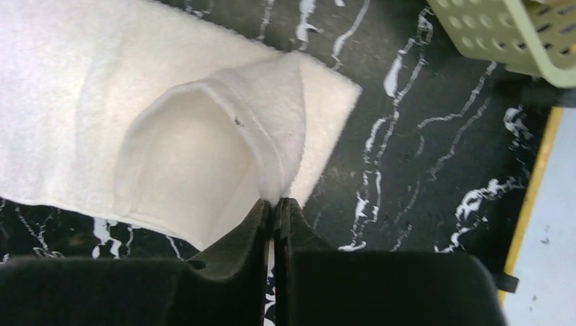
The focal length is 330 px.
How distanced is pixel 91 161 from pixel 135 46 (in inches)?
3.44

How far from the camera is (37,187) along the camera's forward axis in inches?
9.15

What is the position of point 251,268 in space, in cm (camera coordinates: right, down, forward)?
(-0.9, 2.6, 8.0)

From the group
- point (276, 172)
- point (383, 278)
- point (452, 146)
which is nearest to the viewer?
point (383, 278)

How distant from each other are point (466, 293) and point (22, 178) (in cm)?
28.5

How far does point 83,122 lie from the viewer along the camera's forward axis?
219mm

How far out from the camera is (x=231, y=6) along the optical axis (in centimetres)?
20.2

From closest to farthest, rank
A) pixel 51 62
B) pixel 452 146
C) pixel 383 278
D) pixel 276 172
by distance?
pixel 383 278 → pixel 276 172 → pixel 51 62 → pixel 452 146

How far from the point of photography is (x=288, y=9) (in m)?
0.204

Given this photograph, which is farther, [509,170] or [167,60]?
[509,170]

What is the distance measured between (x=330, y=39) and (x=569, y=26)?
0.129 m

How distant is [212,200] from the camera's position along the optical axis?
226 mm

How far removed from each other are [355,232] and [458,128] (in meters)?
0.112

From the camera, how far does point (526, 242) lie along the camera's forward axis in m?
0.243

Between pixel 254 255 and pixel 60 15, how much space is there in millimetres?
203

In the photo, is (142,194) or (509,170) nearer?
(142,194)

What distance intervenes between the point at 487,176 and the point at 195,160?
0.225 metres

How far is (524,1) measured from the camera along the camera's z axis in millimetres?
207

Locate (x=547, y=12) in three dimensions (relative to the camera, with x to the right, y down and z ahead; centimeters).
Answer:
(15.3, -8.9, 18.8)

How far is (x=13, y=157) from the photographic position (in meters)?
0.224

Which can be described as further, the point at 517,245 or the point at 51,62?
the point at 517,245

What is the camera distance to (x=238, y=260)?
77 mm

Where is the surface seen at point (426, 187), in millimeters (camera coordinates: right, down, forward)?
(110, 19, 254)
